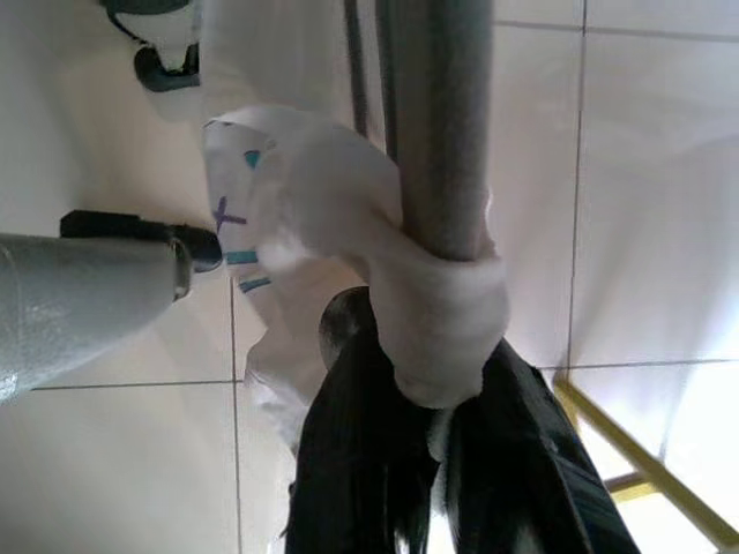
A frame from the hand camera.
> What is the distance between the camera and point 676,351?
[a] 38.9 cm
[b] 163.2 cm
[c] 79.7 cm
c
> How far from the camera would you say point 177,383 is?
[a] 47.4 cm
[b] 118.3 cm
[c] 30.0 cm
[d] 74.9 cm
d
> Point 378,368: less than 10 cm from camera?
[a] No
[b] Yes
b
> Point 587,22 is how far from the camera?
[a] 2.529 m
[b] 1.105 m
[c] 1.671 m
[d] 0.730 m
d
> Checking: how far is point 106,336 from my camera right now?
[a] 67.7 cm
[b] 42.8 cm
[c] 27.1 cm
c
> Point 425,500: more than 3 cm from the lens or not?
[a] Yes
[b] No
a
